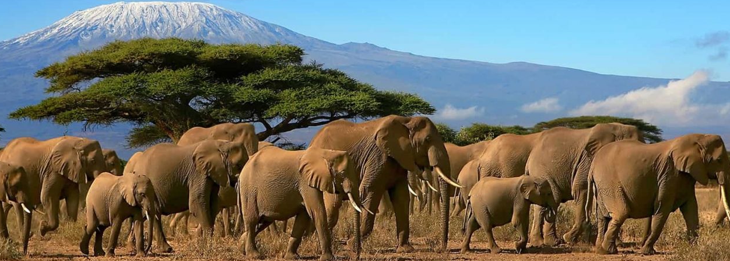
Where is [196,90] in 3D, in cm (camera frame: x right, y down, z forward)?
(-538, -127, 3738)

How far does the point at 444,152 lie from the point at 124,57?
80.7 feet

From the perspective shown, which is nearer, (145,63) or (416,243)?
(416,243)

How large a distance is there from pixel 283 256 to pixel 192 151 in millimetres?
2583

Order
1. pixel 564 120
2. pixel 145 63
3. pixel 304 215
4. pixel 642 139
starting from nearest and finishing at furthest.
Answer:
1. pixel 304 215
2. pixel 642 139
3. pixel 145 63
4. pixel 564 120

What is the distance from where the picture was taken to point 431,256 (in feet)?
47.0

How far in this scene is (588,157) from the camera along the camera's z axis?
56.2 feet

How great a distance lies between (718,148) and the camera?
15.3 meters

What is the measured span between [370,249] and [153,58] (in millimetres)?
24701

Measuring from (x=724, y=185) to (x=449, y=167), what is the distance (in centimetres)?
365

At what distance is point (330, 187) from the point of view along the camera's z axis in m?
13.7

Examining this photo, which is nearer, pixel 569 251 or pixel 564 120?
pixel 569 251

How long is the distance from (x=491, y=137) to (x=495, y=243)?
93.6 feet

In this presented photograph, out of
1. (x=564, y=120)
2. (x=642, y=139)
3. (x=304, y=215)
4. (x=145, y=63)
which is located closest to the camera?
(x=304, y=215)

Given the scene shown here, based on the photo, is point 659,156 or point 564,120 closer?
point 659,156

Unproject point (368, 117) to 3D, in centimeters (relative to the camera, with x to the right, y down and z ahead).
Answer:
(13, -44, 4022)

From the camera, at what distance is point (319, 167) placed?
45.4ft

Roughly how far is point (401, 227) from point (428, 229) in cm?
409

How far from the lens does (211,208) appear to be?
53.5ft

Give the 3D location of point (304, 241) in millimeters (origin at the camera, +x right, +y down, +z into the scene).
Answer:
(-806, 1465, 15444)

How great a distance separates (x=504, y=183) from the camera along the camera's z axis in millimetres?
15748

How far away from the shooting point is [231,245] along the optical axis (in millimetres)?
15984

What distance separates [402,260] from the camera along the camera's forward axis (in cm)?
1472
